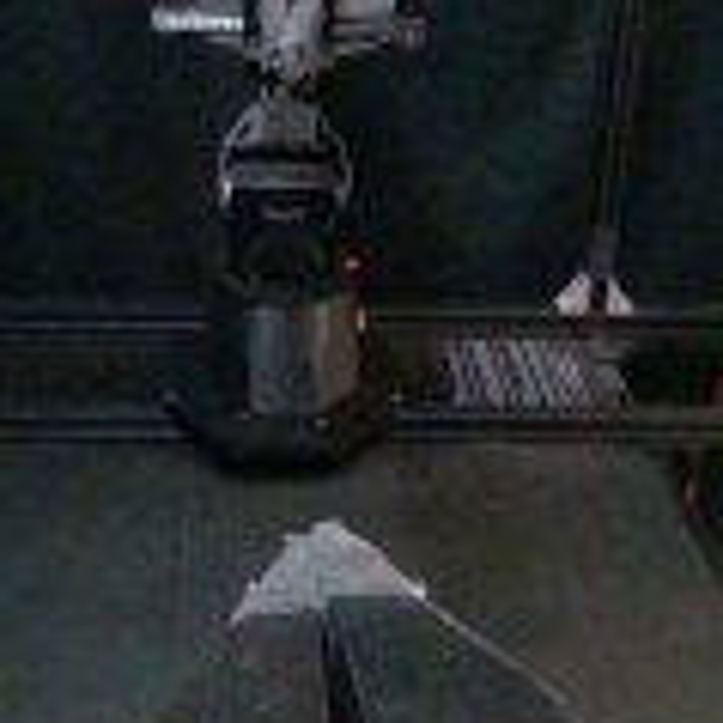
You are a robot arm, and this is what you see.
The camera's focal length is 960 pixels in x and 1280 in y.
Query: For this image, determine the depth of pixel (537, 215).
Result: about 0.976 metres
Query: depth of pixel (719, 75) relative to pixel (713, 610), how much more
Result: about 0.284 metres
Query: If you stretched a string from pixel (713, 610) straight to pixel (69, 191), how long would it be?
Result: about 0.637 metres
